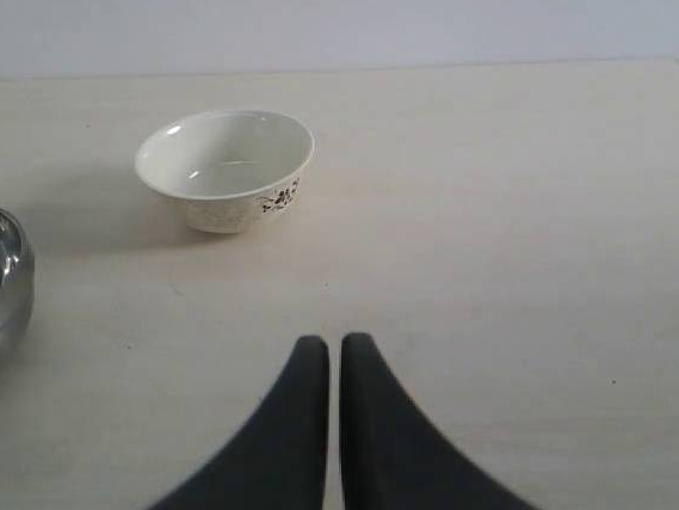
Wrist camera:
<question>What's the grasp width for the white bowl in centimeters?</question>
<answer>11.0</answer>
